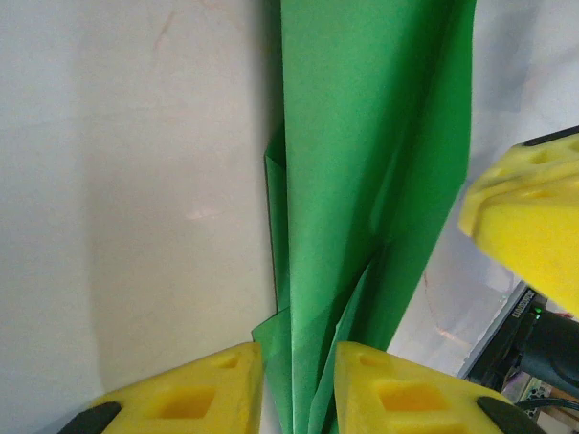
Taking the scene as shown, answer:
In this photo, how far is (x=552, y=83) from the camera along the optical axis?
0.207m

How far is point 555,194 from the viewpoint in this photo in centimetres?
9.6

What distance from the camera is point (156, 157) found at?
0.199 ft

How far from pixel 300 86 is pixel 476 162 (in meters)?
0.118

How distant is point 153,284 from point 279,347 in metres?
0.043

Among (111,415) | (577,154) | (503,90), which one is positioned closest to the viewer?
(111,415)

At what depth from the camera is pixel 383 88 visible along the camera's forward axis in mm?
85

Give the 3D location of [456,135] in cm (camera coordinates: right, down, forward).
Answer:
(4.1, -2.0, 9.3)

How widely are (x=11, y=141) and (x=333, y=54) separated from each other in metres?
0.055

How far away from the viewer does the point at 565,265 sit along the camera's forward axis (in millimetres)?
93

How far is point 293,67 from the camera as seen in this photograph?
0.069m

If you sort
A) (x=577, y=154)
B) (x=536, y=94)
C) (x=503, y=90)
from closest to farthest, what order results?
(x=577, y=154)
(x=503, y=90)
(x=536, y=94)

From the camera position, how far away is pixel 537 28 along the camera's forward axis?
0.536ft

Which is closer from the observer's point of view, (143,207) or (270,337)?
(143,207)

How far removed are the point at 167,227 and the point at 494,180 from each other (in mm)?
97

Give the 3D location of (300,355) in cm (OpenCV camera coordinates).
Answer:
(0.3, 3.6, 9.7)

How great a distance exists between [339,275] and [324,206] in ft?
0.070

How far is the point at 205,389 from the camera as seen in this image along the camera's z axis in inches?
2.77

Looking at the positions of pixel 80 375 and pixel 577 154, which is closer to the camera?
pixel 80 375

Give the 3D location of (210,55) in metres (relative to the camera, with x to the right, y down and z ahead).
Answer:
(-0.013, -0.026, 0.062)

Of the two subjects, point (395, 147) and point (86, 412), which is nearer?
point (86, 412)

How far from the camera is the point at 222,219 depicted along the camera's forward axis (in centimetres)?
7.4

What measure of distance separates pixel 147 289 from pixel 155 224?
12 millimetres
